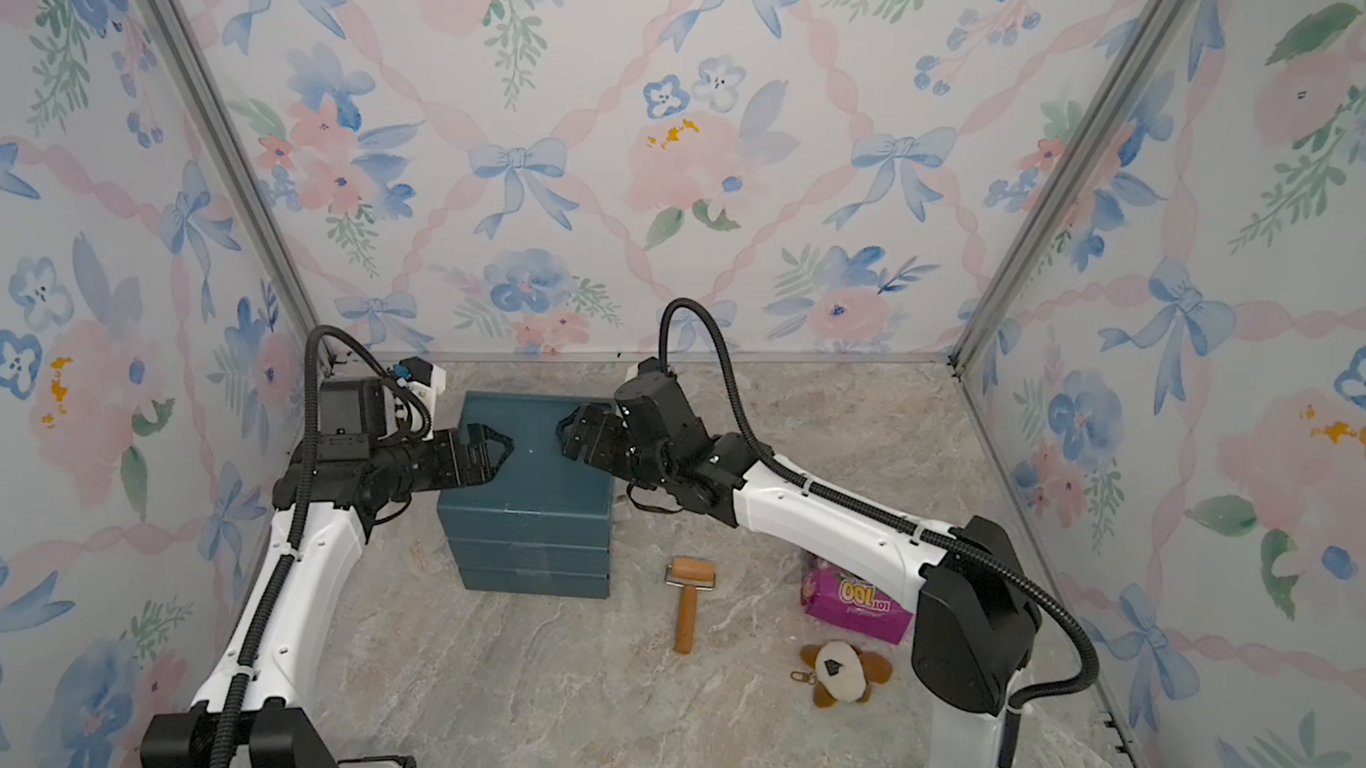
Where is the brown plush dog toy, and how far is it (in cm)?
(842, 674), 84.2 cm
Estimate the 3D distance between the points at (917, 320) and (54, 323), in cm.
124.1
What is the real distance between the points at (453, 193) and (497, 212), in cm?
7.2
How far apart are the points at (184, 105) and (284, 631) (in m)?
0.766
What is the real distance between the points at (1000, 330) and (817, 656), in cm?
69.6
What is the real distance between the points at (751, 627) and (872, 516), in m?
0.424
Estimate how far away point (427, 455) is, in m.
0.715
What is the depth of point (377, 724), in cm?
83.5
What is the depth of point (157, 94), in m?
0.822
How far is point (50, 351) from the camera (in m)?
0.635
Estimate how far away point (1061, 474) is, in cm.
101.4
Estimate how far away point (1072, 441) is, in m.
0.990
